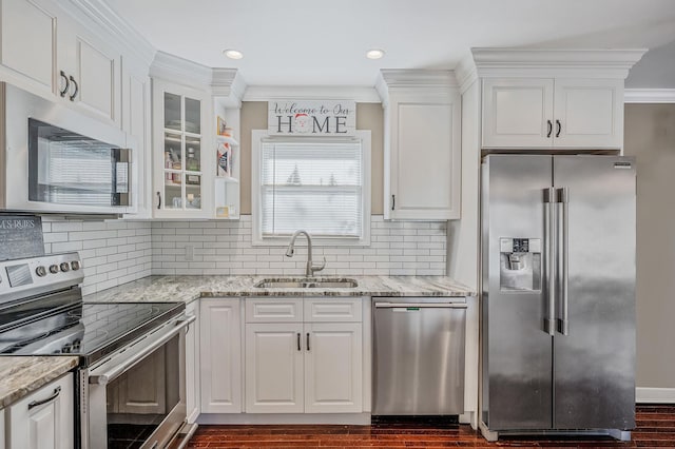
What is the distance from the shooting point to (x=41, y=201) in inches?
54.9

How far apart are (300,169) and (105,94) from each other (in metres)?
1.50

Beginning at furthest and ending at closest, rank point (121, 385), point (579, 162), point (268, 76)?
point (268, 76)
point (579, 162)
point (121, 385)

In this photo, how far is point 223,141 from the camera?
293cm

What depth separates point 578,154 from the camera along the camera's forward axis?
262cm

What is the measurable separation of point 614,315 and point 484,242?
0.88m

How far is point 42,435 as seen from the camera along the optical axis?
120 cm

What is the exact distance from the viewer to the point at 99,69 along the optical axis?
2004 millimetres

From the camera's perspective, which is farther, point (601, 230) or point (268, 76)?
point (268, 76)

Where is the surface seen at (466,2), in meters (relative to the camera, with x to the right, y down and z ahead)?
(0.63, -1.08, 1.91)

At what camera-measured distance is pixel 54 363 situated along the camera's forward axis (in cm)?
128

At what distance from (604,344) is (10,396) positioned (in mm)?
2835

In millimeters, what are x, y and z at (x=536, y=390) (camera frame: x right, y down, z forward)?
(1199, 1001, 2375)

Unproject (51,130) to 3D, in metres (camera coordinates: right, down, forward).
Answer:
(-1.04, -0.34, 1.43)

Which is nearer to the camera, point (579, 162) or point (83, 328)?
point (83, 328)

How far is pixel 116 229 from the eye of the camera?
267cm

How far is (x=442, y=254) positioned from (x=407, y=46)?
159 cm

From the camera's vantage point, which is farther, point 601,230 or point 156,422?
point 601,230

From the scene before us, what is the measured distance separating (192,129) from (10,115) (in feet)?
4.98

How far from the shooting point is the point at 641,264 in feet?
9.96

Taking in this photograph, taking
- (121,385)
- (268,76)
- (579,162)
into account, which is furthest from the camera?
(268,76)

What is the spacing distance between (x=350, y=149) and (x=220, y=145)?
102 centimetres

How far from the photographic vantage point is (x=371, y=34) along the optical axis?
224cm
